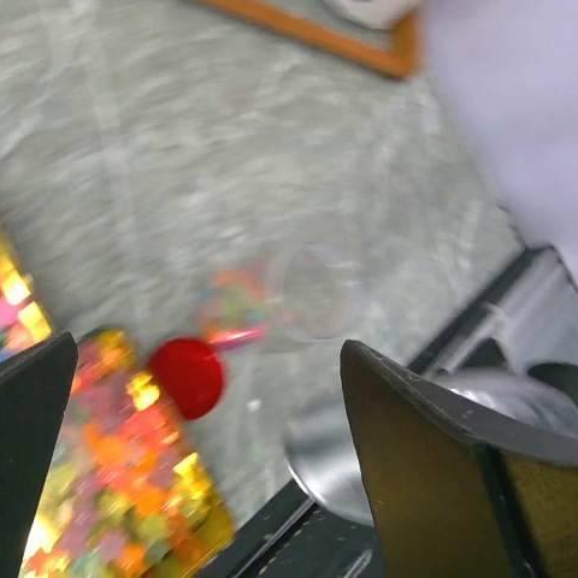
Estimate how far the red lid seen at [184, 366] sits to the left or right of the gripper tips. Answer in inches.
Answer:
1.1 left
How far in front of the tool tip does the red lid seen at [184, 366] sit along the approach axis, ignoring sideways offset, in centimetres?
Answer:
10.8
